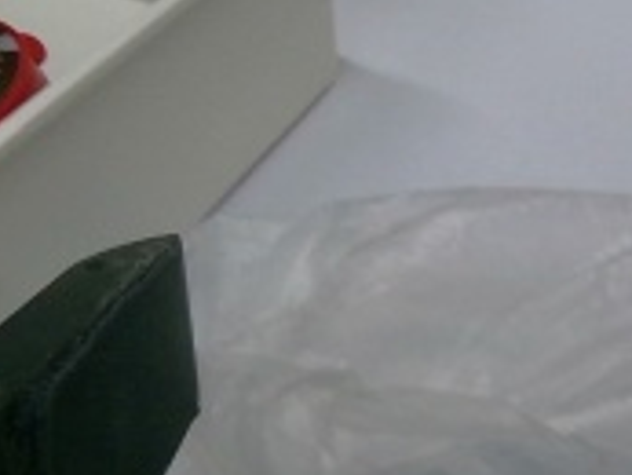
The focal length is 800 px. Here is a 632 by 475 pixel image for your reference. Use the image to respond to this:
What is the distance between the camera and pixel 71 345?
0.077 metres

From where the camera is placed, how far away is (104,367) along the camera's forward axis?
8.1 cm

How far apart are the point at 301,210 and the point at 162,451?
17.7 centimetres

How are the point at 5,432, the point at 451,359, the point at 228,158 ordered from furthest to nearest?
the point at 228,158, the point at 451,359, the point at 5,432

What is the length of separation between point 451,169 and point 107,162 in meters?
0.110

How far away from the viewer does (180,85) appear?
0.233 meters

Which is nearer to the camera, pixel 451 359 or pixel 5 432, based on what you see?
pixel 5 432

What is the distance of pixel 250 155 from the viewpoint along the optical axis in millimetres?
280

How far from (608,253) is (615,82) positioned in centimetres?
8.6

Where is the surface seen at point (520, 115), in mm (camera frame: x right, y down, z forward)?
(74, -44, 279)

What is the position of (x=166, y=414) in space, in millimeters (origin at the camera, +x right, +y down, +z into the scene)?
(-16, 20, 95)

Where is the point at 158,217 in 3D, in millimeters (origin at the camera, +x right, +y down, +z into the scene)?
(-46, -6, 253)

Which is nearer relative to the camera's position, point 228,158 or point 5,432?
point 5,432

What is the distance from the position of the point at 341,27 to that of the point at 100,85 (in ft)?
0.486

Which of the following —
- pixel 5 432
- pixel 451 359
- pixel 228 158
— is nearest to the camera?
pixel 5 432

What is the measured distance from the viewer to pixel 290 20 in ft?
0.867

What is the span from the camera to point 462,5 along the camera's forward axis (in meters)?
0.329

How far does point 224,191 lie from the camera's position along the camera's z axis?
27.5 centimetres

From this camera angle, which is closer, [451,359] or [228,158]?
[451,359]

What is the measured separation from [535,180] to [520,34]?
0.081 meters

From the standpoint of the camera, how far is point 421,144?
0.279 metres

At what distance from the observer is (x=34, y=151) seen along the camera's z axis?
199mm

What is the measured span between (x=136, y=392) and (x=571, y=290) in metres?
0.160
